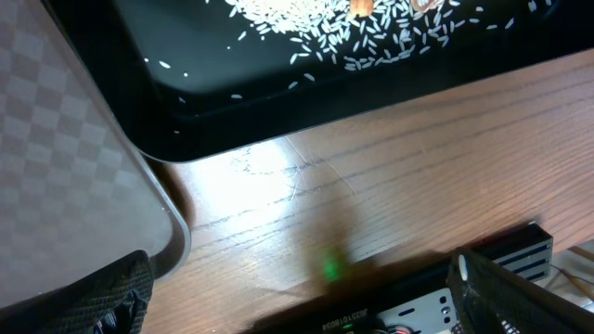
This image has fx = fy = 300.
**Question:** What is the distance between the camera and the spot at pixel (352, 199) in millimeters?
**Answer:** ~240 millimeters

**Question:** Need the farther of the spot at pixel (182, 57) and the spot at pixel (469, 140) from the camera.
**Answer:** The spot at pixel (469, 140)

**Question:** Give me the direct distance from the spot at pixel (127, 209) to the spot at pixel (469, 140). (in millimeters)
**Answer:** ~257 millimeters

